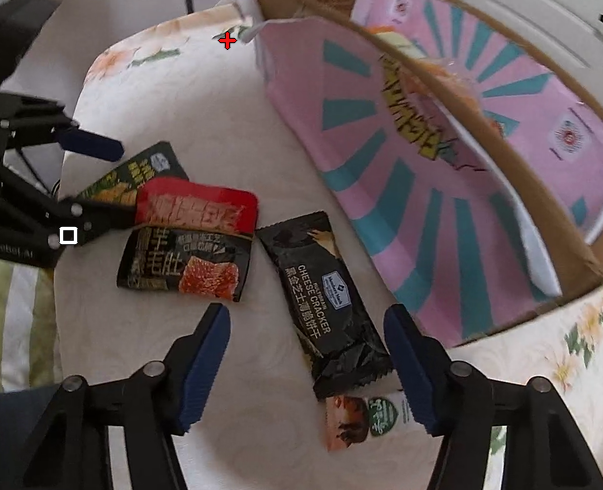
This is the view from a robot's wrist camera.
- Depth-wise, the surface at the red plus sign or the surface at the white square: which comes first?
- the surface at the white square
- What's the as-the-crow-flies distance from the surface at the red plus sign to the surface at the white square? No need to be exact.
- around 31 cm
